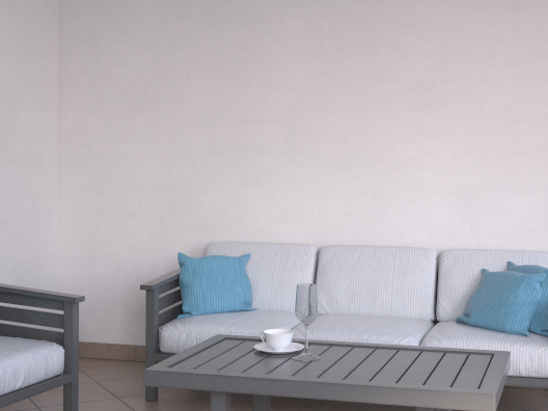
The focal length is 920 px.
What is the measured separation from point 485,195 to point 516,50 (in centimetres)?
81

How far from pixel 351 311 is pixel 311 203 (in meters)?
0.72

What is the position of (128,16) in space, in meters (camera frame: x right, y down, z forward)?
(-0.89, -1.16, 5.64)

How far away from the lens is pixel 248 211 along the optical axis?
545 cm

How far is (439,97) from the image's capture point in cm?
506

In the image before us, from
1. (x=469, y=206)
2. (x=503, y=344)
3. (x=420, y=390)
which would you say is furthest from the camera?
(x=469, y=206)

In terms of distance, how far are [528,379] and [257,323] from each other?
1.37 metres

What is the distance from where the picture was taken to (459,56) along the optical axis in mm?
5014

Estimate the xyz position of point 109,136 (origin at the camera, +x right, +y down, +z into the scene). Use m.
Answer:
(-1.01, -0.43, 5.72)

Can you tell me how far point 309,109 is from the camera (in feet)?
17.4

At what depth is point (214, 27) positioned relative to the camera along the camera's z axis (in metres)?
5.46

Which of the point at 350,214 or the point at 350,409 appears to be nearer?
the point at 350,409

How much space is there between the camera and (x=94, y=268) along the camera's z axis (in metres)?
5.79

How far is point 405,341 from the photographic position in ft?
14.4

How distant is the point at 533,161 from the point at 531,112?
0.27 meters

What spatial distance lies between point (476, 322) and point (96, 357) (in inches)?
98.4

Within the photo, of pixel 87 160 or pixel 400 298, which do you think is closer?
pixel 400 298

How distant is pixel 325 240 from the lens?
5308 millimetres

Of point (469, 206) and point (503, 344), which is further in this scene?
point (469, 206)

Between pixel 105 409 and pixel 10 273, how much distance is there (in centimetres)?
118

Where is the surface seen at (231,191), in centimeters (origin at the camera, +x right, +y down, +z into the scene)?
(-25, -8, 548)

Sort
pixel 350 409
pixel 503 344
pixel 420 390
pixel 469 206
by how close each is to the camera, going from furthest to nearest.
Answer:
1. pixel 469 206
2. pixel 350 409
3. pixel 503 344
4. pixel 420 390

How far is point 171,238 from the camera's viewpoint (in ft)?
18.4
